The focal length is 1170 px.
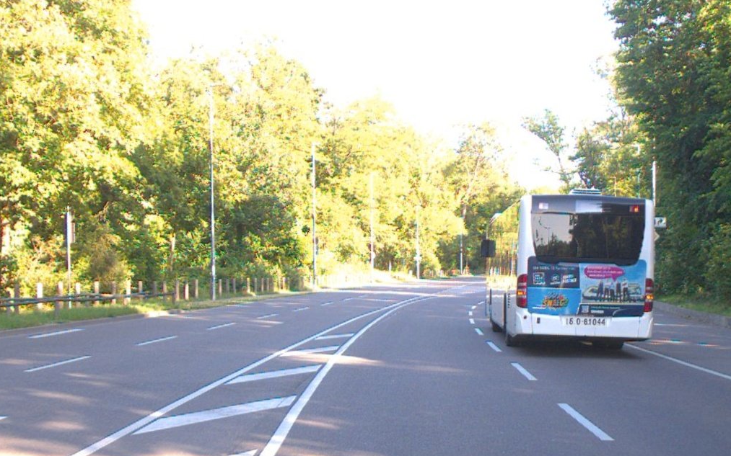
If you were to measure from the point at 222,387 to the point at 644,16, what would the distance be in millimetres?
37028

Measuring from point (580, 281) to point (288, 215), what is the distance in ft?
193

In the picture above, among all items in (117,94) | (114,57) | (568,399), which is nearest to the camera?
(568,399)

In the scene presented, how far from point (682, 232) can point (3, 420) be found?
4117 centimetres

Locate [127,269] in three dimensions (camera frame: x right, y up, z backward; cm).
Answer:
(-952, -159, -4692)

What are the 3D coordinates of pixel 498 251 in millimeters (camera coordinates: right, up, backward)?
(3285, -564, -28622)

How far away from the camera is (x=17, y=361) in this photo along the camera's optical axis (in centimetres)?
1998

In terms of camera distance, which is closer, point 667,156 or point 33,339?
point 33,339

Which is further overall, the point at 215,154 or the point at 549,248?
the point at 215,154

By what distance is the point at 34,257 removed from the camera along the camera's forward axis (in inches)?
1717

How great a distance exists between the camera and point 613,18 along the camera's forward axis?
165 feet

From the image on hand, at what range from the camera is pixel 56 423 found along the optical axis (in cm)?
1200

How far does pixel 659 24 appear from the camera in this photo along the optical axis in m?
50.3

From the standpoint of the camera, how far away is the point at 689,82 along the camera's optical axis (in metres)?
46.1

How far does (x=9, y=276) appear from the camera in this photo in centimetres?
3687

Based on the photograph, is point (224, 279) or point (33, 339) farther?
point (224, 279)

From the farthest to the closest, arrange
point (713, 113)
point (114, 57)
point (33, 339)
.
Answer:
point (713, 113)
point (114, 57)
point (33, 339)

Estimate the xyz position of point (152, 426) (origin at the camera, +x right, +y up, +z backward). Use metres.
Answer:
(-2.15, -1.92, -11.80)

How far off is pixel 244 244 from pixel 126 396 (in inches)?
2303

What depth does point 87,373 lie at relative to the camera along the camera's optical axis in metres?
17.7

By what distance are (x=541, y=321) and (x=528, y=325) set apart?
238 mm

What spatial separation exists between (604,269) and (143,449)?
1200 centimetres

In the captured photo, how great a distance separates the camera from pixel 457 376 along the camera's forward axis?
57.7 ft
